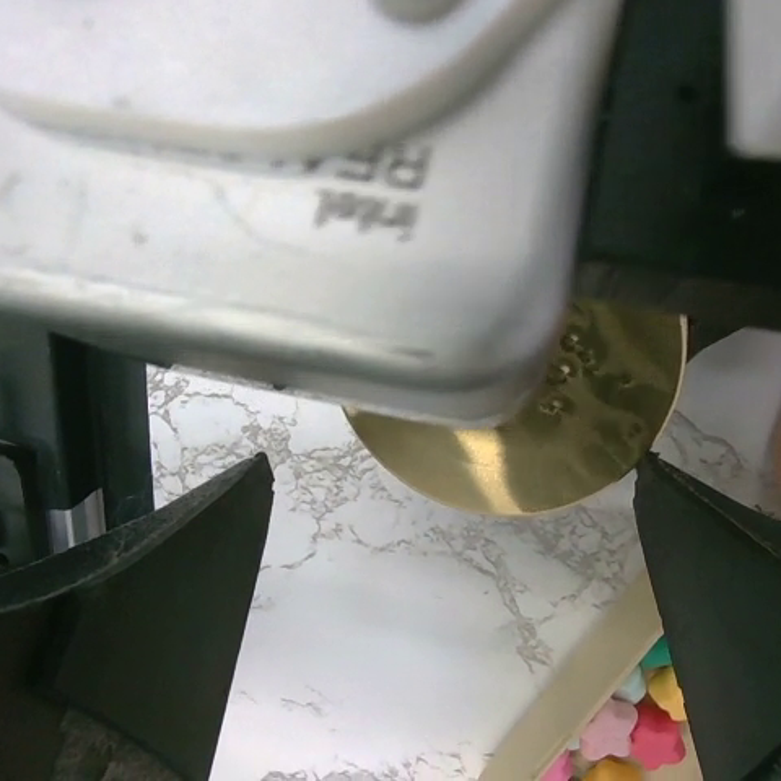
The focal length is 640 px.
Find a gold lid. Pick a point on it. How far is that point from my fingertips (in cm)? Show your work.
Where the fingertips would meet: at (451, 481), depth ≈ 14.9 cm
Gold lid: at (597, 414), depth ≈ 14.5 cm
Ahead = object depth − fingertip depth = 14.5 − 14.9 = -0.4 cm
Right of the fingertips ≈ 3.3 cm
Down from the fingertips ≈ -1.6 cm
Distance = √(ahead² + right² + down²) = √((-0.4)² + 3.3² + (-1.6)²) = 3.7 cm
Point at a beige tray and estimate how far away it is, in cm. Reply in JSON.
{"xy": [619, 641], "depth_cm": 20.6}
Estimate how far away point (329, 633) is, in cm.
26.3
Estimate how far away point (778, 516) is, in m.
0.215
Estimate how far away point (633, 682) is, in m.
0.221
